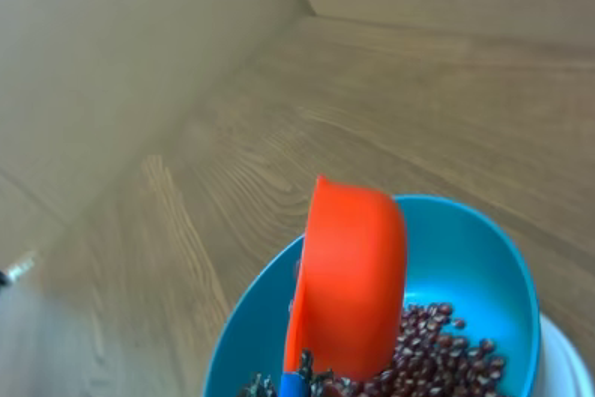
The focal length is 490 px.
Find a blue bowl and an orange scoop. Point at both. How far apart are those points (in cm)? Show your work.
Blue bowl: pixel (466, 265), depth ~ 24.9 cm
Orange scoop: pixel (346, 309), depth ~ 13.1 cm
Gap in the image plane ~ 7.2 cm
Depth gap = 24.9 - 13.1 = 11.8 cm
Total distance = sqrt(gap in the image plane**2 + depth gap**2) = sqrt(7.2**2 + 11.8**2) = 13.8 cm
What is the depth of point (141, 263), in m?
0.636
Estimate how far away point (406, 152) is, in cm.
45.8
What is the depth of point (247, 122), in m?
0.738
